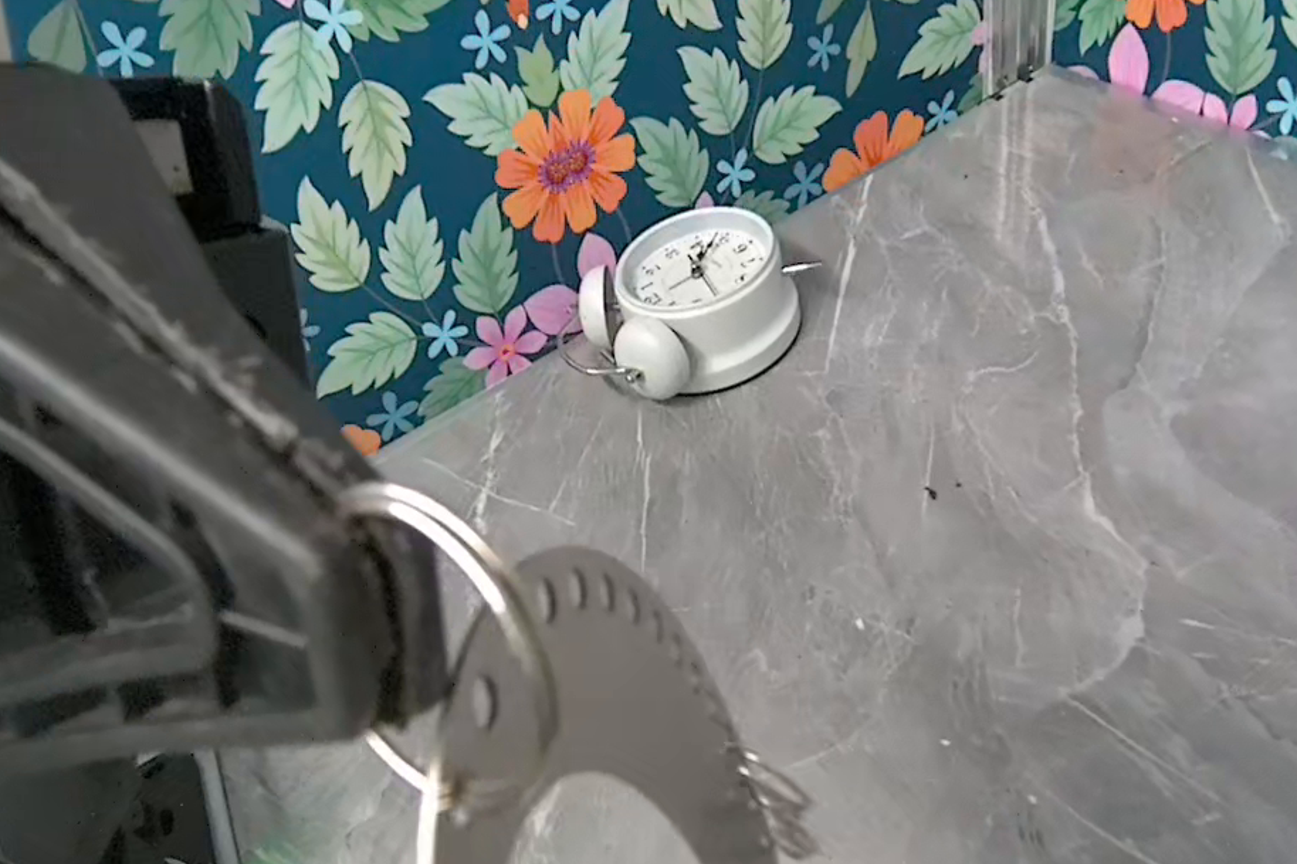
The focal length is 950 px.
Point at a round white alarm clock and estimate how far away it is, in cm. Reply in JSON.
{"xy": [694, 314], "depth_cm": 55.6}
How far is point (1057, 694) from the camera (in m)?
0.404
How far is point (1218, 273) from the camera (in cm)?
54.0
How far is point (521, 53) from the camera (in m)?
0.615
